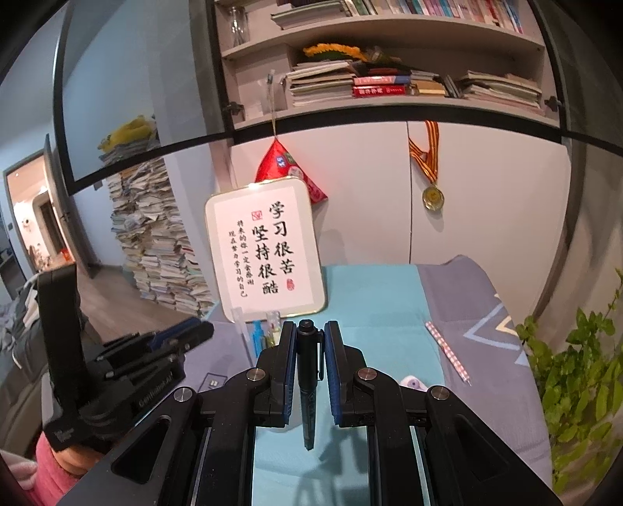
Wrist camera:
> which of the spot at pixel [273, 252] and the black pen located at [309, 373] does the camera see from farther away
The spot at pixel [273, 252].
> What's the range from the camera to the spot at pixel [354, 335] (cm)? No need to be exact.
36cm.
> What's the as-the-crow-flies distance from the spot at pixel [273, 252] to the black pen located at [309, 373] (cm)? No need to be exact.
31cm.
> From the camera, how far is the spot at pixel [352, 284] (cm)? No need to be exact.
48cm.
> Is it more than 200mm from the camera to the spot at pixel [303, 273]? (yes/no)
Yes.
